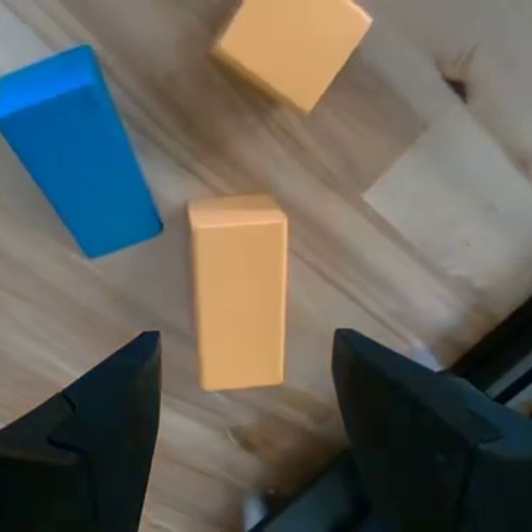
### How far away is the orange bar from the hand's fingertips?
4 cm

